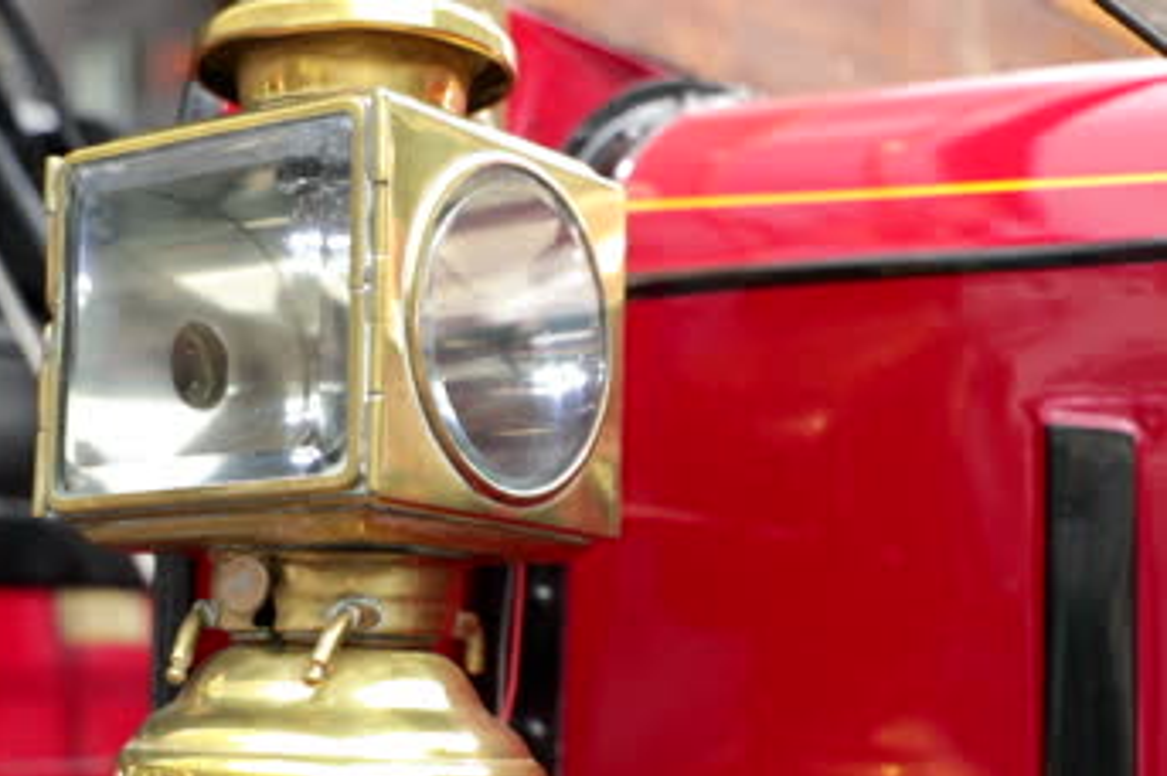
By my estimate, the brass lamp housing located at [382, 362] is 83.6 cm from the camera.
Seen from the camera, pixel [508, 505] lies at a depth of 87.3 cm.
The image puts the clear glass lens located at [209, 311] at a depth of 89.8 cm.
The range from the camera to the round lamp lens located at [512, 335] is 89.2 cm.
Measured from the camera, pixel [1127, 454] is 93.1 cm away.
